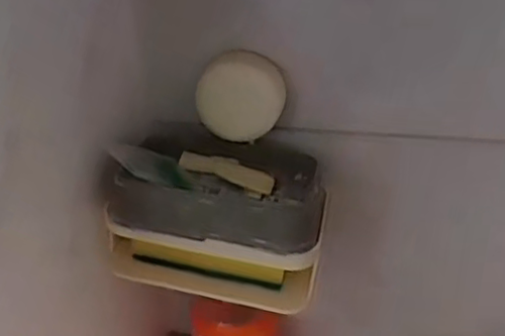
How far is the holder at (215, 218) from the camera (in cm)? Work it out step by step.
Edge pixels: (105, 189), (322, 238)
Real span: about 14.1 cm
Span in the image = sqrt((322 - 105)^2 + (238 - 189)^2) = 222 px
Focal length: about 670 px
Depth = focal length * real span / span in the image = 670 * 14.1 / 222 = 42.6 cm
